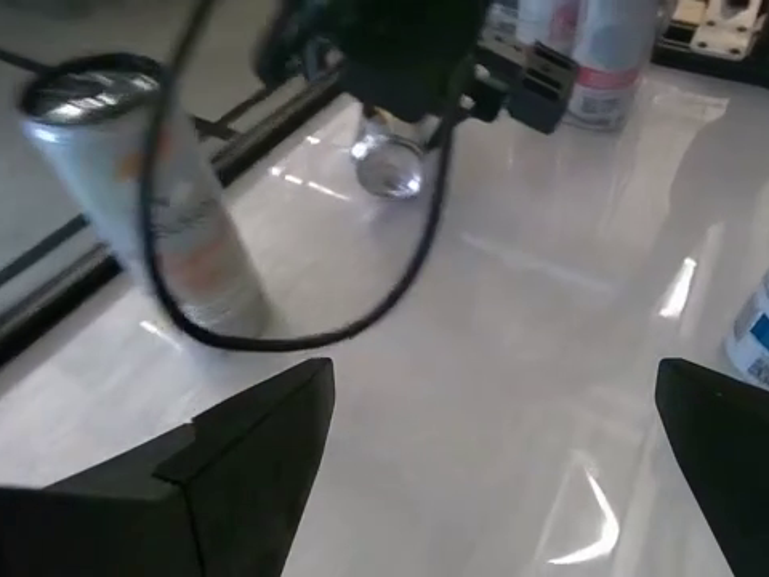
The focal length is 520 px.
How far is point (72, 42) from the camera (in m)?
2.479
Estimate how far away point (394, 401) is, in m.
0.288
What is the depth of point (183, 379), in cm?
29.8
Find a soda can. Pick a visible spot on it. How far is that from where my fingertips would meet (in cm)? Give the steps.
Where the fingertips would meet: at (503, 385), depth ~ 11.0 cm
Soda can: at (617, 32), depth ~ 39.6 cm
Forward = object depth - fingertip depth = 39.6 - 11.0 = 28.6 cm
Right of the fingertips ~ 11.5 cm
Down from the fingertips ~ -22.0 cm
Distance = sqrt(forward**2 + right**2 + down**2) = sqrt(28.6**2 + 11.5**2 + (-22.0)**2) = 37.9 cm
